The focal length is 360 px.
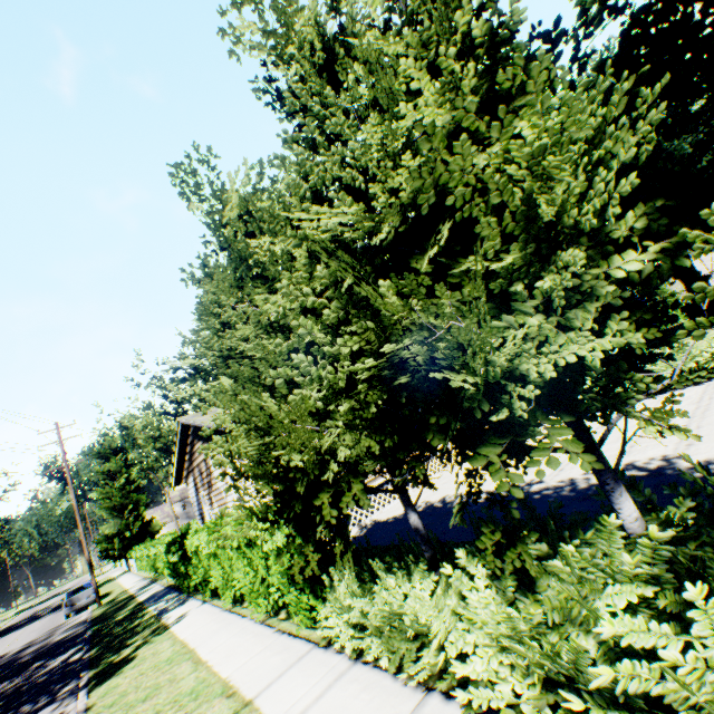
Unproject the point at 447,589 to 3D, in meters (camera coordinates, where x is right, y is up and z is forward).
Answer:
(1.07, -2.74, 4.21)

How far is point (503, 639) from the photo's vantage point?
3.10m

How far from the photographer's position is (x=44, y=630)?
74.2ft

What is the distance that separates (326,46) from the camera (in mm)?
3570

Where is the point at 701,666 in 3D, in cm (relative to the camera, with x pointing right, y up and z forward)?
(197, -178, 205)

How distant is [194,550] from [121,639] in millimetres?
3222

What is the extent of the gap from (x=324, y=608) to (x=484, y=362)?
569 centimetres

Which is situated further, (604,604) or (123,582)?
(123,582)

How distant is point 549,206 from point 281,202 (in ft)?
10.1

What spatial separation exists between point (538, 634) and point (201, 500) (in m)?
17.6

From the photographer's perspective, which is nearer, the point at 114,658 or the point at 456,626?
the point at 456,626

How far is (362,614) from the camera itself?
4.63 meters

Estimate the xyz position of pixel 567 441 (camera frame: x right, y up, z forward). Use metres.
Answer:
(1.37, -0.55, 2.33)

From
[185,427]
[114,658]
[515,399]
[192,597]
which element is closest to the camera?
[515,399]

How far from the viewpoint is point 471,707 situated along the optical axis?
119 inches

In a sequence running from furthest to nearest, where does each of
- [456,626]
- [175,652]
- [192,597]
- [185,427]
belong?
[185,427], [192,597], [175,652], [456,626]

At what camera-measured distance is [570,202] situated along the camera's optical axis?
6.82 ft

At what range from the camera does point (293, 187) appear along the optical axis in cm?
222

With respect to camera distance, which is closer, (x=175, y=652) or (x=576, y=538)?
(x=576, y=538)

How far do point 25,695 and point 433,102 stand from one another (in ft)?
57.7

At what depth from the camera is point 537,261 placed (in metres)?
2.41

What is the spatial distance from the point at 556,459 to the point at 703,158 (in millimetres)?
24606

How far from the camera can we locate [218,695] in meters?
5.54
